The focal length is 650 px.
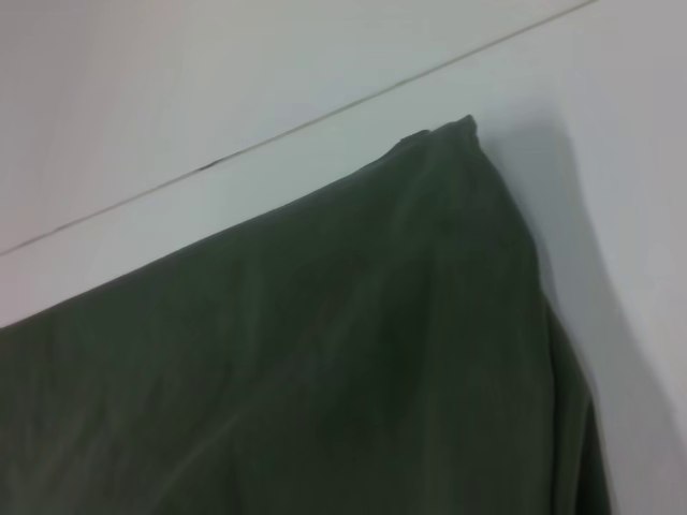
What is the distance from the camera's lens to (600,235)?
0.763ft

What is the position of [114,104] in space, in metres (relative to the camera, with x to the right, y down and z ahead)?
(-0.156, -0.103, 0.434)

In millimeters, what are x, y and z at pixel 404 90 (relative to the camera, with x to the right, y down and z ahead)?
(26, -81, 311)

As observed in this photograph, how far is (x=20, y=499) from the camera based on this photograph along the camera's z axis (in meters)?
0.309

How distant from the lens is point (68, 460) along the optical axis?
0.999 ft

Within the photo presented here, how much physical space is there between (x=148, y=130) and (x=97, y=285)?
10.6cm

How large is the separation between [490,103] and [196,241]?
157 mm

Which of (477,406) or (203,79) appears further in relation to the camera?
(203,79)

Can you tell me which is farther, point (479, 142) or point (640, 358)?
point (479, 142)

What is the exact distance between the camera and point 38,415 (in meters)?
0.328

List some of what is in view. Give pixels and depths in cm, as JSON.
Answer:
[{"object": "shirt", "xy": [322, 300], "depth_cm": 27.3}]

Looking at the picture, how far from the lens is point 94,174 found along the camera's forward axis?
16.07 inches

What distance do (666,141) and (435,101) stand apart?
10.2cm

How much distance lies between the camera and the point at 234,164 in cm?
34.8

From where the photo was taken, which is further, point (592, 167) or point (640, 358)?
point (592, 167)

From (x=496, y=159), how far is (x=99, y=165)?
260 mm

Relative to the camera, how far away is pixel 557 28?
283mm

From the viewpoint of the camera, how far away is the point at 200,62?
40.7 cm
